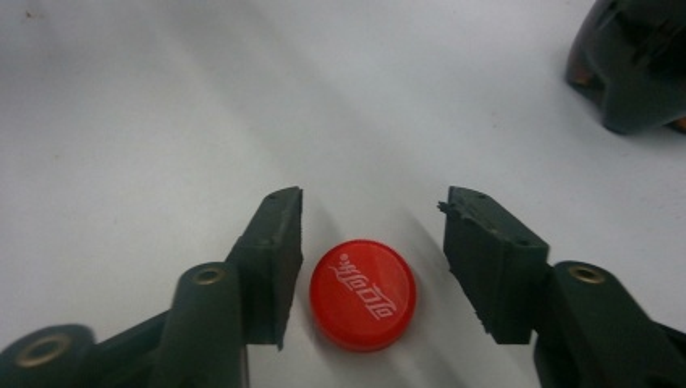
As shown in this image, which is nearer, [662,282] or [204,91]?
[662,282]

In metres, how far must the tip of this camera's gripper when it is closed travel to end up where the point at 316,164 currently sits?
0.030

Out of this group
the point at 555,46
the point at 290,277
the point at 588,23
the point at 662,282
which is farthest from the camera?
the point at 555,46

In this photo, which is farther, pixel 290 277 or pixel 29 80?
pixel 29 80

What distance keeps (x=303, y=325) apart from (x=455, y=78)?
0.112 meters

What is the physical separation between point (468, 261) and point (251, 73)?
4.67 inches

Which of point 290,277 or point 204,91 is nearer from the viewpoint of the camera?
point 290,277

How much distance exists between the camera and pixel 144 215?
118 millimetres

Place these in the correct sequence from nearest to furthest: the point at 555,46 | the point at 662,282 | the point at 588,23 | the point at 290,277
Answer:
the point at 290,277 → the point at 662,282 → the point at 588,23 → the point at 555,46

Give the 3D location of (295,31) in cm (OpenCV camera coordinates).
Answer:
(-2.2, -7.6, 16.3)

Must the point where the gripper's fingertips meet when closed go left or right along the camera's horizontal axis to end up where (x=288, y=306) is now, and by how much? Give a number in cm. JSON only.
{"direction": "left", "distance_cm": 2.1}

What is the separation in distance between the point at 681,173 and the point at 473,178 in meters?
0.069

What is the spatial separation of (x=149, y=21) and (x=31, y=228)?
110 millimetres

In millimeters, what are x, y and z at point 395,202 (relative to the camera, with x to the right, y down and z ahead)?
(18, 3, 117)

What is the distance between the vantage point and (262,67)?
5.98 inches

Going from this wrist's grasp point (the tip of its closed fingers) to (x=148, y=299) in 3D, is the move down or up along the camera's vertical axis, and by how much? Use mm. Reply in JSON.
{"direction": "down", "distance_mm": 23}

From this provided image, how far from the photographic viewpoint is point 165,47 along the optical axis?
0.161 metres

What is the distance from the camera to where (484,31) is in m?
0.157

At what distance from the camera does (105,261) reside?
0.111 metres

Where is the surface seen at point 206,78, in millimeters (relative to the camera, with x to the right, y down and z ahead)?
(-58, -50, 150)

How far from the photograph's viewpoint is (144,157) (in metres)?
0.130

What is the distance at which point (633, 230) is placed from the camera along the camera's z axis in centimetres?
10.8

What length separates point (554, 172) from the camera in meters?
0.120

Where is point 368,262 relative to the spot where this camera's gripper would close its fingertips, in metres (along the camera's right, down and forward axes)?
(-0.002, 0.010, -0.017)

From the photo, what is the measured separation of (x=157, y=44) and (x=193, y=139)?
6.3cm

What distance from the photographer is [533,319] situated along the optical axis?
6.8 centimetres
